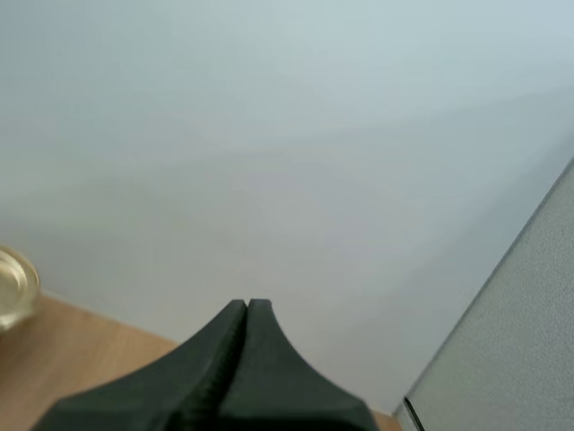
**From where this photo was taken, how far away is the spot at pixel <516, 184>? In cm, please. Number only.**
50

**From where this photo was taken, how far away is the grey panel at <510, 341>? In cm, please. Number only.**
48

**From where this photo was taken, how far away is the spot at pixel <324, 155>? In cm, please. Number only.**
47

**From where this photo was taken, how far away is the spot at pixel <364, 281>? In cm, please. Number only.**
53

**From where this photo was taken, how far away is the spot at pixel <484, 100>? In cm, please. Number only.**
46

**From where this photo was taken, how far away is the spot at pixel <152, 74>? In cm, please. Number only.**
42

